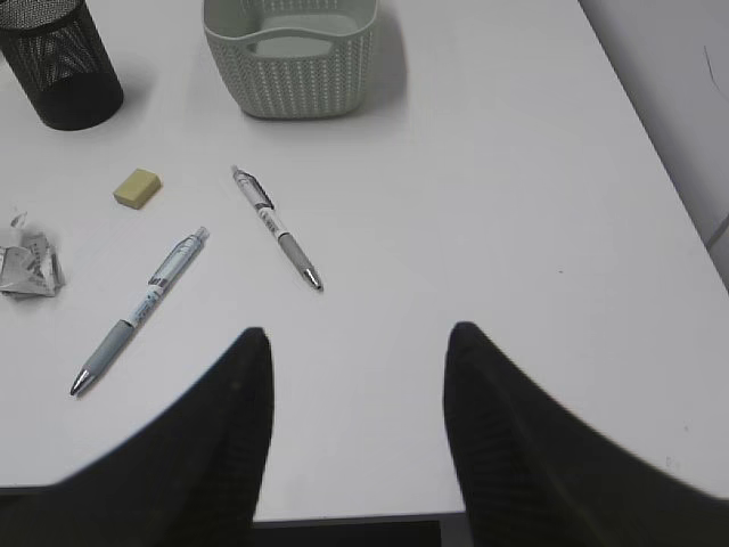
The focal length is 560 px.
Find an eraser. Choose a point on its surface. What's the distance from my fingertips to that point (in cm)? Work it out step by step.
Where the fingertips would meet: pixel (361, 369), depth ≈ 12.1 cm
Eraser: pixel (137, 189), depth ≈ 45.0 cm
Forward = object depth − fingertip depth = 45.0 − 12.1 = 32.9 cm
Right of the fingertips ≈ -18.3 cm
Down from the fingertips ≈ -7.6 cm
Straight-line distance = √(forward² + right² + down²) = √(32.9² + (-18.3)² + (-7.6)²) = 38.4 cm
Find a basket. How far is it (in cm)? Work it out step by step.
Position in the image: (291, 57)
Opposite edges: (214, 59), (370, 59)
Size in the image = 370 − 214 = 156 px
True size ≈ 13.0 cm
Distance from the camera = focal length × true size / size in the image = 560 × 13.0 / 156 = 46.7 cm
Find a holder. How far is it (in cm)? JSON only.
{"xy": [62, 62], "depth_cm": 46.6}
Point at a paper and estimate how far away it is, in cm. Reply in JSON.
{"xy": [27, 267], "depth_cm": 39.5}
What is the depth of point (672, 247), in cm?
42.0
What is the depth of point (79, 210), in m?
0.451
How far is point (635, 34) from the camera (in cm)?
55.5
